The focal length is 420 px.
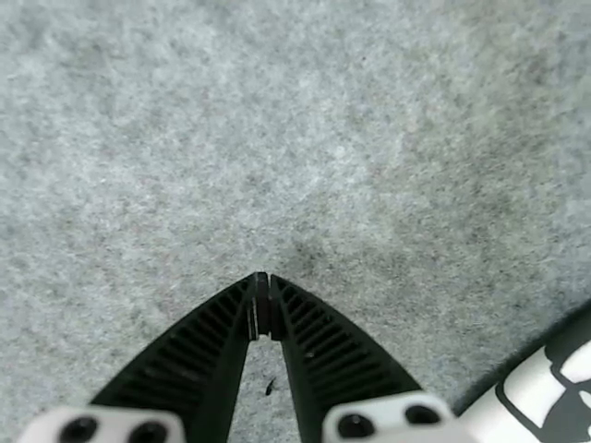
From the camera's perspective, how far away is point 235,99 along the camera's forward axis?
0.121 metres

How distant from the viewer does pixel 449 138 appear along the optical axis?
0.127m

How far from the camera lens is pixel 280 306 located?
11.5 cm

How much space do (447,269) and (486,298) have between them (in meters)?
0.019

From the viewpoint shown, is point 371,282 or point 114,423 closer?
point 114,423

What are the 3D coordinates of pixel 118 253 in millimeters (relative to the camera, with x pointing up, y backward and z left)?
(-12, -138, 54)

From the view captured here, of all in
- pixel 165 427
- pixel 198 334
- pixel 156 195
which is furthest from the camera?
pixel 156 195

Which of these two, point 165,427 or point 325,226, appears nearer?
point 165,427

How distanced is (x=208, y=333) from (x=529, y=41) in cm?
11.8

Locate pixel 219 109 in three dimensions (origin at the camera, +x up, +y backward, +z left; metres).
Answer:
(0.031, -0.122, 0.019)

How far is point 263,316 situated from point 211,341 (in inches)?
0.97

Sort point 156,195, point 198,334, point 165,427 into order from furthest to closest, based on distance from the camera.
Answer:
point 156,195
point 198,334
point 165,427

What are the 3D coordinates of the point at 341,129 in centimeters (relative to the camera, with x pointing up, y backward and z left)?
(2.6, -12.4, -1.7)

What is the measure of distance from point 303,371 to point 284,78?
0.255 ft

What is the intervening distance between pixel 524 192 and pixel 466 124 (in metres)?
0.030

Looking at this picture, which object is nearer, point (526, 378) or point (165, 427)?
point (165, 427)

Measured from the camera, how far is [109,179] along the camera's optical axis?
12.9cm

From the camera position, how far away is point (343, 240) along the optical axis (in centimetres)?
13.7

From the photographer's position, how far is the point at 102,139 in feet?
0.408

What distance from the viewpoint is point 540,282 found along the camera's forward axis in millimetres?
145

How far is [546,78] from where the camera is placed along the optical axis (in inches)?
4.77

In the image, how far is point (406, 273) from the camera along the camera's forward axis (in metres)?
0.142

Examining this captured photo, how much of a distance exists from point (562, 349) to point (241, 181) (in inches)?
4.77
